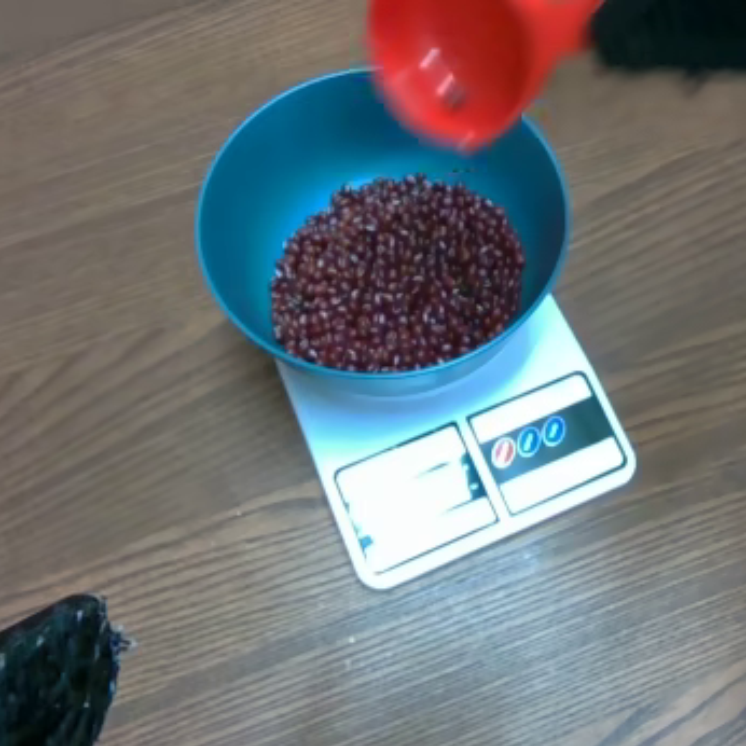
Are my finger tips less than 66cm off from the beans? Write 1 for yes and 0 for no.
1
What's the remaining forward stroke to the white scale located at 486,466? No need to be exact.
about 23cm
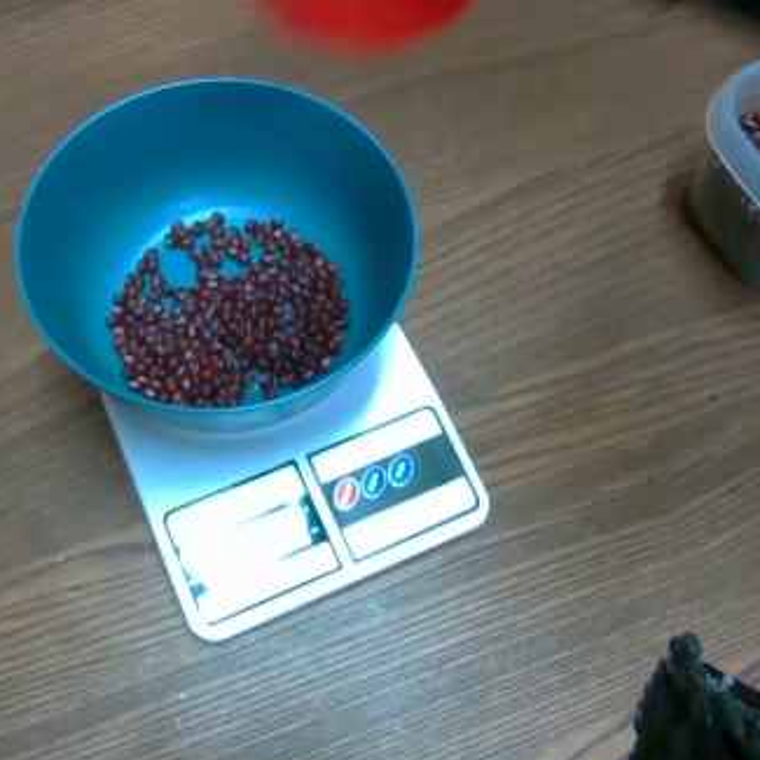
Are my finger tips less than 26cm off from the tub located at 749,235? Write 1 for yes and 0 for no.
0
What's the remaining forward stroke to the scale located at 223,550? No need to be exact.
about 22cm
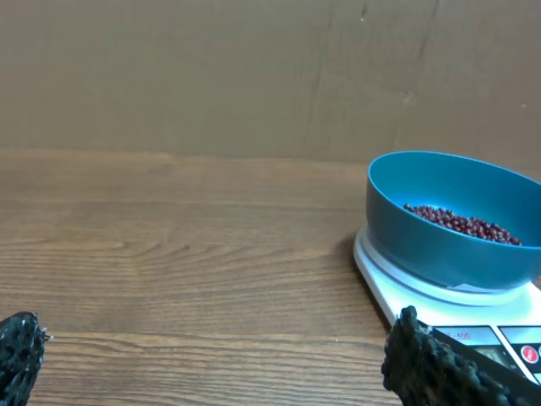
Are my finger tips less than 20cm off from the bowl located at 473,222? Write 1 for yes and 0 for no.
0
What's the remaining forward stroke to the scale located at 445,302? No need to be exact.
about 17cm
